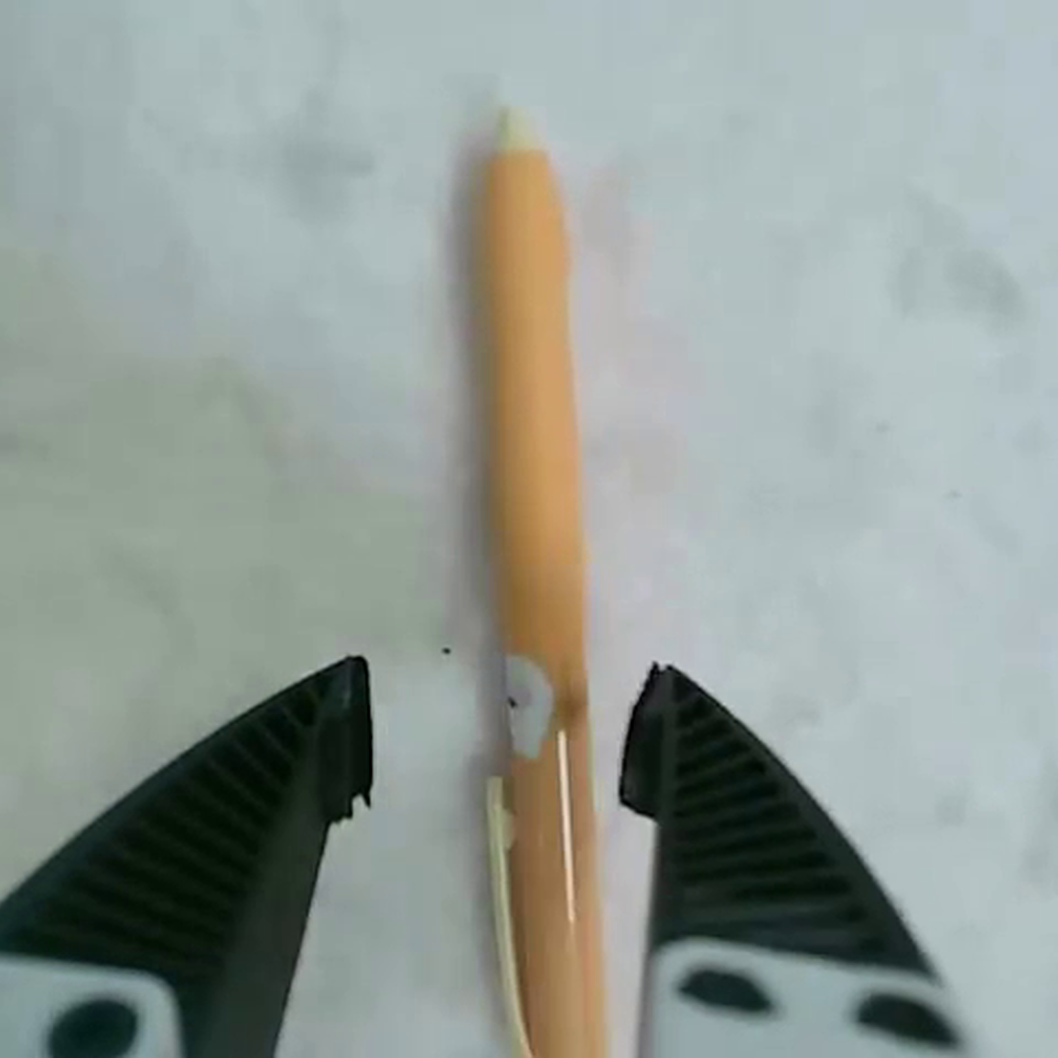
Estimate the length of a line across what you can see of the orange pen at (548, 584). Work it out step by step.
Actual size ≈ 1.3 cm
Edge pixels: (497, 587), (583, 583)
Apparent size = √((583 − 497)² + (587 − 583)²) = 86 px
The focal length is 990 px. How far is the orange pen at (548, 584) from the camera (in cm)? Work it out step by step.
Distance from the camera = focal length × actual size / apparent size = 990 × 1.3 / 86 = 15.0 cm
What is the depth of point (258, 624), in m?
0.148
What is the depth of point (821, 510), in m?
0.146
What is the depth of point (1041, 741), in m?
0.151
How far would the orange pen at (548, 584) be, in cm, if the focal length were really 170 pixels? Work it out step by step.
Distance from the camera = focal length × actual size / apparent size = 170 × 1.3 / 86 = 2.6 cm
